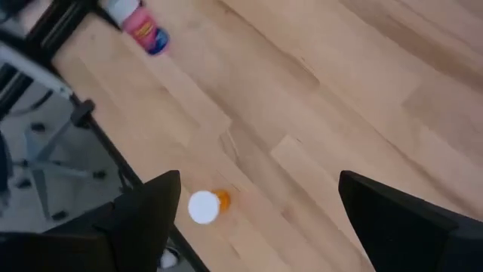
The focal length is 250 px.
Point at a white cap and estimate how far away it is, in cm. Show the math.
Position in the image: (204, 205)
Edges: (202, 224), (205, 190)
Apparent size = √((205 − 202)² + (224 − 190)²) = 34 px
Physical size ≈ 4.5 cm
Depth = focal length × physical size ÷ apparent size = 250 × 4.5 ÷ 34 = 33.1 cm
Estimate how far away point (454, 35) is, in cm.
33.6
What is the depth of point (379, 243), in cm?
8.1
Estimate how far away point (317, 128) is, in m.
0.37
